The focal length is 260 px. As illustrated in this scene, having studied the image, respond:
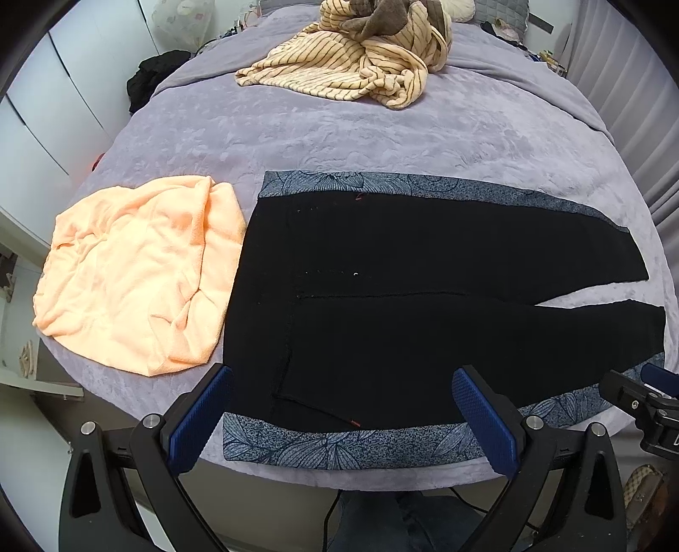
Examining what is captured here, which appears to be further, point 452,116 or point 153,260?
point 452,116

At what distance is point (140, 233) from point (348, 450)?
0.411 metres

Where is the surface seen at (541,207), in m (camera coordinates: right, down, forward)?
(0.336, -0.137, 0.328)

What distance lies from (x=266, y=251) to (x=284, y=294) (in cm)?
6.1

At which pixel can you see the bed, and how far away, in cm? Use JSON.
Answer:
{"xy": [382, 136], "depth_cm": 38.0}

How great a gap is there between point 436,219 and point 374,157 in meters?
0.143

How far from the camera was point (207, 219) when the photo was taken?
30.3 centimetres

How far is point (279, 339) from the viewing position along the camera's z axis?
0.261 m

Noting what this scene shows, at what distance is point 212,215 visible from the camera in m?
0.304

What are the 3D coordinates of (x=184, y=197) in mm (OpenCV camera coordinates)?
(-214, -125, 298)

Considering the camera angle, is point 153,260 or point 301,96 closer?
point 153,260

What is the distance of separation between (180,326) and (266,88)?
0.564 metres

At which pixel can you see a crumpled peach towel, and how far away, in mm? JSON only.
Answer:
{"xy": [140, 272], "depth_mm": 293}

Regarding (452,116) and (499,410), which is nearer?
(499,410)

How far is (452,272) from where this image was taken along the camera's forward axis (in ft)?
0.942

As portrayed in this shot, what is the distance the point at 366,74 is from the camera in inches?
17.33

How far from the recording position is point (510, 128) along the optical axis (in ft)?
1.340

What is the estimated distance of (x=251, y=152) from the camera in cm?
38.0

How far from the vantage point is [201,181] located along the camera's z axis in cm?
31.0
